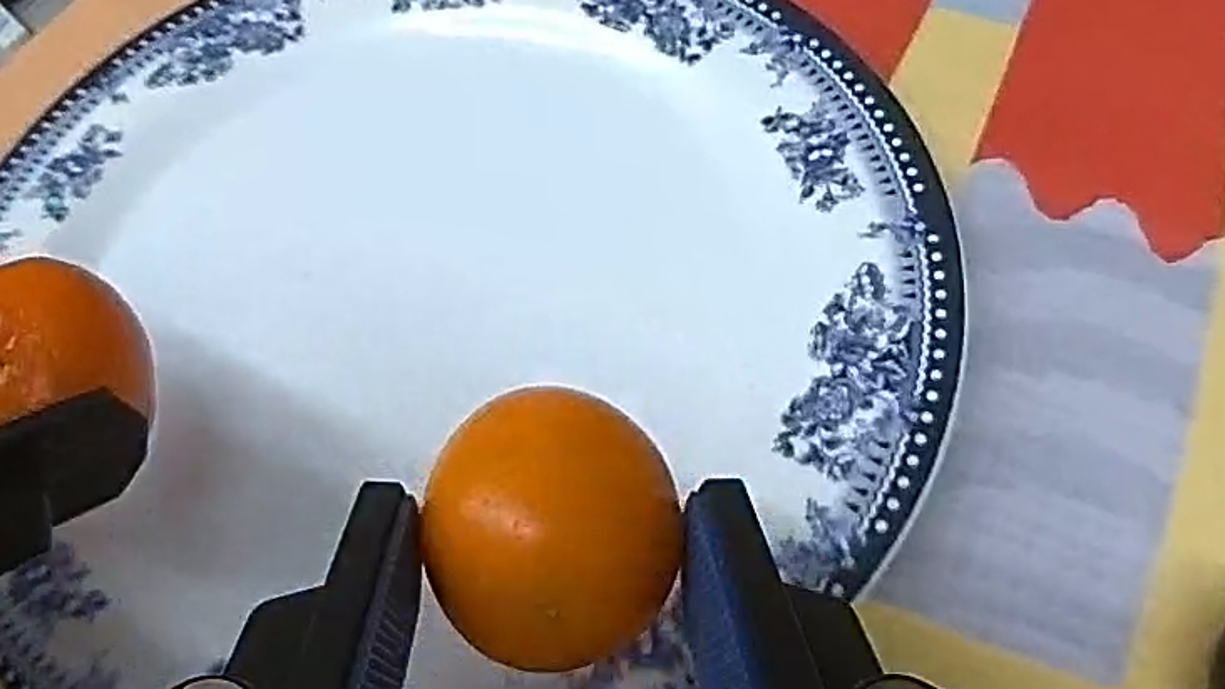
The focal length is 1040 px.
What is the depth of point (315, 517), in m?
0.17
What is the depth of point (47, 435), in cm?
13.0
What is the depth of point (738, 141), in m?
0.22
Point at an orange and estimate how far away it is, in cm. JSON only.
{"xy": [548, 504], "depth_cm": 11.1}
